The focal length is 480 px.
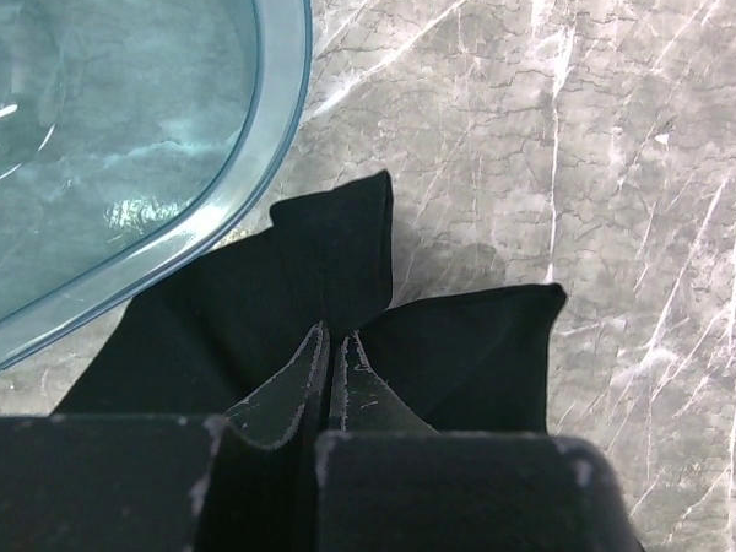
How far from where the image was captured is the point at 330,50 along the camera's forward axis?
212 millimetres

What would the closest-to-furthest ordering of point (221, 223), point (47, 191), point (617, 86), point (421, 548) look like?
point (421, 548) → point (221, 223) → point (47, 191) → point (617, 86)

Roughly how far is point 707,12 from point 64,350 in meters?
0.335

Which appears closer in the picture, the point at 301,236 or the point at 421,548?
the point at 421,548

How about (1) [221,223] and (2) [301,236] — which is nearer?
(1) [221,223]

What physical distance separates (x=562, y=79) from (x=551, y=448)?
0.232m

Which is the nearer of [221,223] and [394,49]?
[221,223]

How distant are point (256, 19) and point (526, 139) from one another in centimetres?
13.8

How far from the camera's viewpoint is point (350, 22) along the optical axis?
0.698 ft

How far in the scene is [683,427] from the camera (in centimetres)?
23.9

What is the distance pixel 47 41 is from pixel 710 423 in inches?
13.92

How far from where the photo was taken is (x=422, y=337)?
0.222m

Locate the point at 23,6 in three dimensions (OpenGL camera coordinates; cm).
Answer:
(-14.3, 11.2, -19.5)

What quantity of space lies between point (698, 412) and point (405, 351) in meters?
0.153

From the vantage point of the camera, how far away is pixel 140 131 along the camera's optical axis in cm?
20.3

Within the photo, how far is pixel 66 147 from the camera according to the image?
199 mm

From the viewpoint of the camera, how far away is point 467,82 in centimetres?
22.0

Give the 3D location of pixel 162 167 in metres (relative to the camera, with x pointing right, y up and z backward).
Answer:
(-0.089, 0.047, -0.205)

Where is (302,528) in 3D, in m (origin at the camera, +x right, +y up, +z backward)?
(-0.009, -0.033, -0.062)

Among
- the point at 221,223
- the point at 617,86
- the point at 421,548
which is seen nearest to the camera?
the point at 421,548

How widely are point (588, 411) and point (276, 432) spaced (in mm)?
206

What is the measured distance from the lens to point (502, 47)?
0.222 m

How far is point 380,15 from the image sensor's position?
0.703 ft
